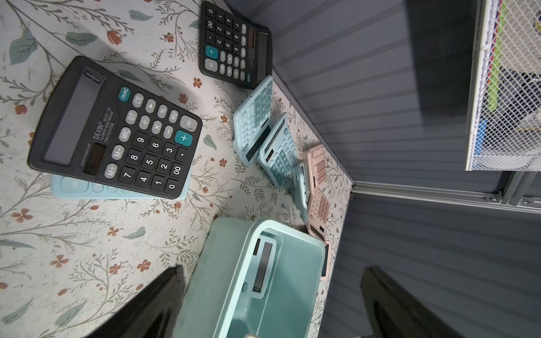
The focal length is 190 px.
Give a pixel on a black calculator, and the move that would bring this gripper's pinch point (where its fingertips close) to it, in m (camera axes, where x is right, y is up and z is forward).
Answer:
(117,131), offset (-0.180, 0.091, 0.128)

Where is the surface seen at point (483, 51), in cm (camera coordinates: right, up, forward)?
(22.4, 11.5, 19.9)

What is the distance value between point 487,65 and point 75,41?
1.565 feet

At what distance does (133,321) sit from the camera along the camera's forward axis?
6.3cm

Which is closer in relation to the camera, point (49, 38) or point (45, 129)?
point (45, 129)

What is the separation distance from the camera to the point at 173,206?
31.5 cm

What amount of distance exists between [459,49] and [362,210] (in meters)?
0.64

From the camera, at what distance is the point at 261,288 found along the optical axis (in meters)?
0.40

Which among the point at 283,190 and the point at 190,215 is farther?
the point at 283,190

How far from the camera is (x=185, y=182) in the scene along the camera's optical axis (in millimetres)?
281

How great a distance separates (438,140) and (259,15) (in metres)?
0.52

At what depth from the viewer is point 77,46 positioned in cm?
23.1

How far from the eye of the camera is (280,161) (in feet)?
1.51

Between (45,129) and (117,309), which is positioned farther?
(117,309)

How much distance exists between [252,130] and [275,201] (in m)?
0.20

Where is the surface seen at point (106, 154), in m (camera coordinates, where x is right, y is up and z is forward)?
(-0.188, 0.016, 0.218)

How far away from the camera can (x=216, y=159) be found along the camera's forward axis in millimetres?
367

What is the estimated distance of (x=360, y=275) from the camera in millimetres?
726
